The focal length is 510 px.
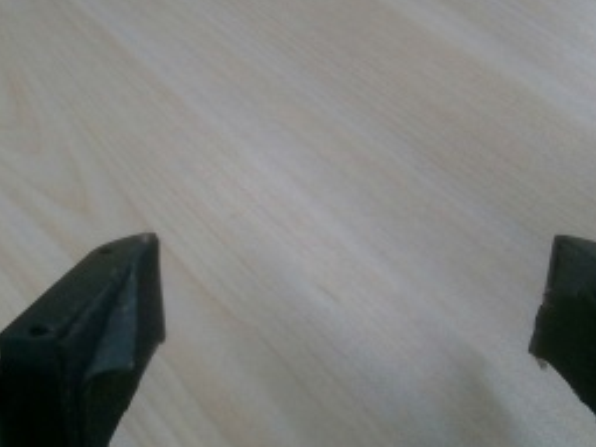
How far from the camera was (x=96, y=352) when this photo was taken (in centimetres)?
7.1

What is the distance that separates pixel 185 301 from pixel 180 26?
0.108 metres

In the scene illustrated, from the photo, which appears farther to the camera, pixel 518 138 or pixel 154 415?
pixel 518 138

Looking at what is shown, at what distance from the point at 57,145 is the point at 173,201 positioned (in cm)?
4.8

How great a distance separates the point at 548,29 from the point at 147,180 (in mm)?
149

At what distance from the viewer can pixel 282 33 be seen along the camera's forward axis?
0.185 m

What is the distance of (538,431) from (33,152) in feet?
0.556

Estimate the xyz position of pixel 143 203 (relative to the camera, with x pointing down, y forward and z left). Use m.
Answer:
(-0.006, 0.156, 0.048)

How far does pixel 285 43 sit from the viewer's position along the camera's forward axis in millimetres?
183

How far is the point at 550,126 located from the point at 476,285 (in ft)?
0.202

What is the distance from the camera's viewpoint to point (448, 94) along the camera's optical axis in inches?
6.63

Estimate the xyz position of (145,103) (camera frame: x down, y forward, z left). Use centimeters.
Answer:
(-4.1, 17.4, 5.2)

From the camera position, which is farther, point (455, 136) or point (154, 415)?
point (455, 136)

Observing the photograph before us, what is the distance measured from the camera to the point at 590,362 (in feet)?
0.270

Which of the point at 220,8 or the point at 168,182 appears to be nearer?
the point at 168,182

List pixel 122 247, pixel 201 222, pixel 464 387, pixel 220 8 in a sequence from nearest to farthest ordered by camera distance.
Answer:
pixel 122 247, pixel 464 387, pixel 201 222, pixel 220 8

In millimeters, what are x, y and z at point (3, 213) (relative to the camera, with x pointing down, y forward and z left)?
(-3, 157, 91)

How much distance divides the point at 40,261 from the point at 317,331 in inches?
3.31

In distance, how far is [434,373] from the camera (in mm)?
128

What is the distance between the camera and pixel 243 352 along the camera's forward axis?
13.3cm

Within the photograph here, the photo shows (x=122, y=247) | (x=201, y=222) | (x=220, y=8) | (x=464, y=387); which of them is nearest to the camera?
(x=122, y=247)

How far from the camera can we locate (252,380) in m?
0.130

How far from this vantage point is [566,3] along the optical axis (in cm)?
18.5
